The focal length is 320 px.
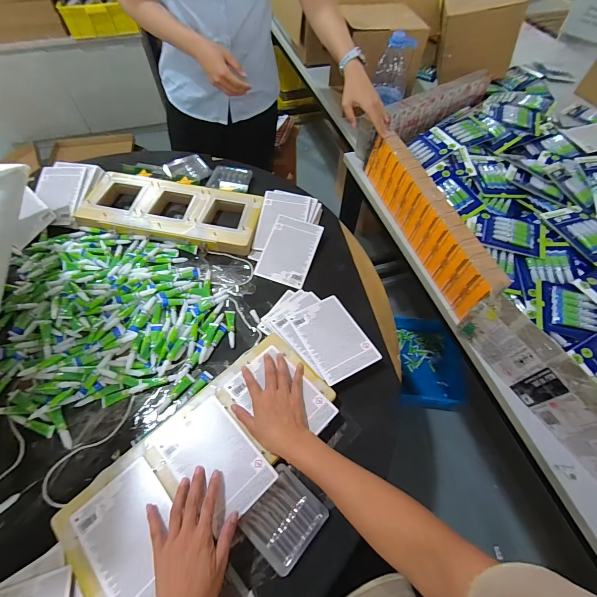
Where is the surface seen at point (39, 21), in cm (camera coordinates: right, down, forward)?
(-136.4, -146.0, 168.1)

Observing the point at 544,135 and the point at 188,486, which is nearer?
the point at 188,486

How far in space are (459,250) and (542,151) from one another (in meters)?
0.589

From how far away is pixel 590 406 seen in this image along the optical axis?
472 mm

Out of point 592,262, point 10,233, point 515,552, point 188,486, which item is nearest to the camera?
point 188,486

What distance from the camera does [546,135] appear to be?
935 mm

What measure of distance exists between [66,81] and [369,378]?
250.8 cm

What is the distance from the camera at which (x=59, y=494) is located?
1.636 ft

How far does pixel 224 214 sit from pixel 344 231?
1.004 feet

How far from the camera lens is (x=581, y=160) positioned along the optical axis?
86.5cm

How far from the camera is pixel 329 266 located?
0.727 m

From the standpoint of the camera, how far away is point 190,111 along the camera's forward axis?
90.4 centimetres

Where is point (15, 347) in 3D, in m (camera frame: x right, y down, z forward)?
(-0.527, 0.092, 0.595)

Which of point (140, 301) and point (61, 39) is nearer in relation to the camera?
point (140, 301)

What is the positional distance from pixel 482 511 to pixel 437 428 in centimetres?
28.9

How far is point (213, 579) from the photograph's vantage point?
15.34 inches

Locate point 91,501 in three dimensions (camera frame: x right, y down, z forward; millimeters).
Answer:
(-298, 293, 460)

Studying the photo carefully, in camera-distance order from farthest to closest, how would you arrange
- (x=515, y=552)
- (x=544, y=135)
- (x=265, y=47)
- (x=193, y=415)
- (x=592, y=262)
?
(x=515, y=552) > (x=544, y=135) > (x=265, y=47) > (x=592, y=262) > (x=193, y=415)

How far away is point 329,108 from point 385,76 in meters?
0.303

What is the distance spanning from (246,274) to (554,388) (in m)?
0.600

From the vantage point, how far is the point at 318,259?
0.734 metres

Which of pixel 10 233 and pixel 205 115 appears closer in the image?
pixel 10 233

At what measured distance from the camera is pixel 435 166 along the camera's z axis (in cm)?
82.3
